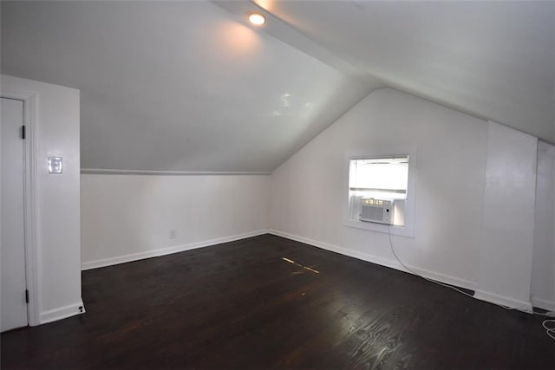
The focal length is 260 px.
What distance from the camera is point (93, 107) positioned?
7.80ft

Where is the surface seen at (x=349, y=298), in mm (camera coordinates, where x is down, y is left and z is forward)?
(1142, -719, 2590)

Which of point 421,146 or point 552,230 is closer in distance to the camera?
point 552,230

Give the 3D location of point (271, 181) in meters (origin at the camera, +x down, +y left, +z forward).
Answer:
(-0.07, 0.11, 5.19)

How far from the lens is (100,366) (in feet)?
5.36

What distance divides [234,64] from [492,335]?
3.15 meters

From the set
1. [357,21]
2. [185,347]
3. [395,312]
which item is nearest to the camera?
[357,21]

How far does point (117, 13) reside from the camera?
1700mm

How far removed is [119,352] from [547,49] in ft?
8.93

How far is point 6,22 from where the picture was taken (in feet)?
5.21

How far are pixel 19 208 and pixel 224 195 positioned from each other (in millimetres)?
2723

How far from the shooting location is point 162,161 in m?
3.46

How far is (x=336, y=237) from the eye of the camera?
4082mm

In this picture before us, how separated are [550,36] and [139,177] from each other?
12.8 feet

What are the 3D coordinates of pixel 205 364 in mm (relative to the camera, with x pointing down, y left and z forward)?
(1166, 470, 1673)

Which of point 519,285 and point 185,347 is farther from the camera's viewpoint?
point 519,285

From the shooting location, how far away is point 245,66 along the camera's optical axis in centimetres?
245

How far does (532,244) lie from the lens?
93.0 inches

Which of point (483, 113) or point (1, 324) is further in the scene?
point (483, 113)

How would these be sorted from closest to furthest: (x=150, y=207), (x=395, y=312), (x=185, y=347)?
(x=185, y=347)
(x=395, y=312)
(x=150, y=207)

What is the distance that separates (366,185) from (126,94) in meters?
3.19

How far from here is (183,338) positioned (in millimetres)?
1929

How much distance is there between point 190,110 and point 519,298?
3724 millimetres
